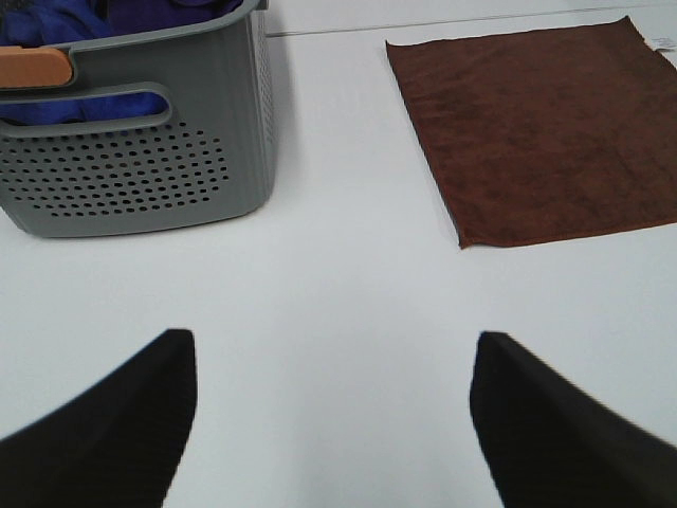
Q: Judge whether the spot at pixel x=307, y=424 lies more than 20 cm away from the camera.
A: Yes.
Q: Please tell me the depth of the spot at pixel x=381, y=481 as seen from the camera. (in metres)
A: Approx. 0.330 m.
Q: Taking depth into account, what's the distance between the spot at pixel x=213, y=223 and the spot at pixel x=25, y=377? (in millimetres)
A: Approx. 184 mm.
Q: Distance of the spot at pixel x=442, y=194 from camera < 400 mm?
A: No.
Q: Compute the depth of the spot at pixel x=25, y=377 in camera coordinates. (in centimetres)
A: Approx. 38.0 cm.
